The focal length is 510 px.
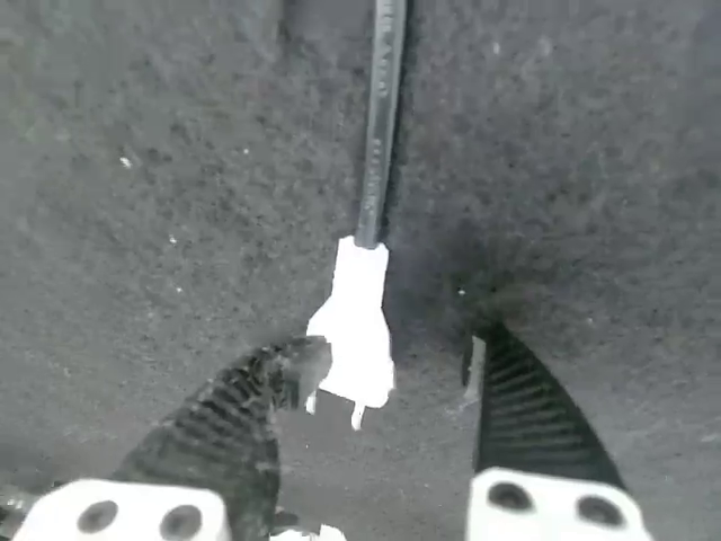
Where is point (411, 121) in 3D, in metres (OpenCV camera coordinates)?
(0.006, -0.024, 0.081)

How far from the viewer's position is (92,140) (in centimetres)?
9.1

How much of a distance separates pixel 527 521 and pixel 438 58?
0.07 metres

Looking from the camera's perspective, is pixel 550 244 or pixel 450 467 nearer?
pixel 550 244

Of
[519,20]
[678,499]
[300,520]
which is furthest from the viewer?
[300,520]

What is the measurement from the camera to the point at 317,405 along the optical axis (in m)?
0.14

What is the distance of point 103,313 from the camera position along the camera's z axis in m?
0.12

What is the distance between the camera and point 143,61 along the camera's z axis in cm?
8.0

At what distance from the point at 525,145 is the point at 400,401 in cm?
8.2

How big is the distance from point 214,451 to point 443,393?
2.54 inches

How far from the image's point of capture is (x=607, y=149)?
0.08m

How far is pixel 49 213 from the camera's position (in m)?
0.10

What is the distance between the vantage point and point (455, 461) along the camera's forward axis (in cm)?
15.8

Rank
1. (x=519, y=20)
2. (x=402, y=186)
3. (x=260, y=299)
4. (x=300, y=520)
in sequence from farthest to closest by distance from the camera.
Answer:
(x=300, y=520) > (x=260, y=299) > (x=402, y=186) > (x=519, y=20)

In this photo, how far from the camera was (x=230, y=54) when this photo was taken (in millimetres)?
77

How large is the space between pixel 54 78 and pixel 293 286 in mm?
57

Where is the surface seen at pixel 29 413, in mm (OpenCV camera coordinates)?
(-114, 47, 169)

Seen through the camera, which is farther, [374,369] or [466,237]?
[374,369]

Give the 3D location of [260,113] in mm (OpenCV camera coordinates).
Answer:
(-18, -26, 83)

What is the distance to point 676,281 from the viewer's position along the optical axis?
0.314 feet

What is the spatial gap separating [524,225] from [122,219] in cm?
7.9

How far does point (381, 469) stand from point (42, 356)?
0.352 ft

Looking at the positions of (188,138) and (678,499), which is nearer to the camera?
(188,138)
